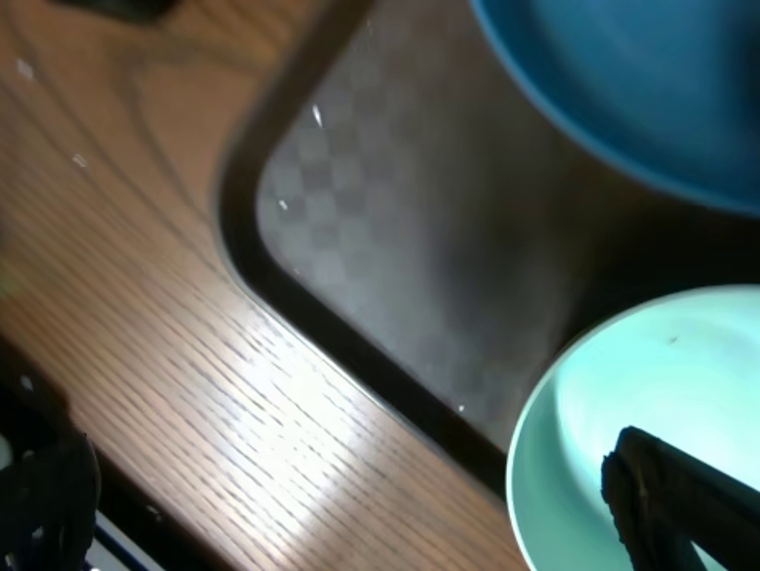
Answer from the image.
1. quick check: the bowl at column 720, row 368 left or right of the tool tip
My answer: right.
2. Going 170 millimeters along the direction the fingers point: short of the bowl at column 720, row 368 still? Yes or no?
No.
